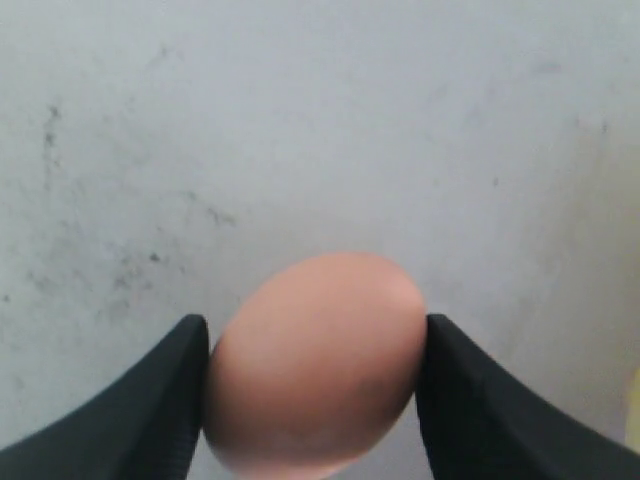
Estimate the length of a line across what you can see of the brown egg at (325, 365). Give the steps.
Actual span: about 4.2 cm
Opposite edges: (210, 361), (418, 370)
Apparent span = sqrt((418 - 210)^2 + (370 - 361)^2) = 208 px
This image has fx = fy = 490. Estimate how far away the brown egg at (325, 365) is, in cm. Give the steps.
Depth = focal length * actual span / apparent span = 490 * 4.2 / 208 = 9.9 cm
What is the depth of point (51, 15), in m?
0.146
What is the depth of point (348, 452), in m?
0.097
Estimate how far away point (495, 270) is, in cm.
15.3
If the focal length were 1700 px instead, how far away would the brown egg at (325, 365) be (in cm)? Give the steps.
Depth = focal length * actual span / apparent span = 1700 * 4.2 / 208 = 34.3 cm
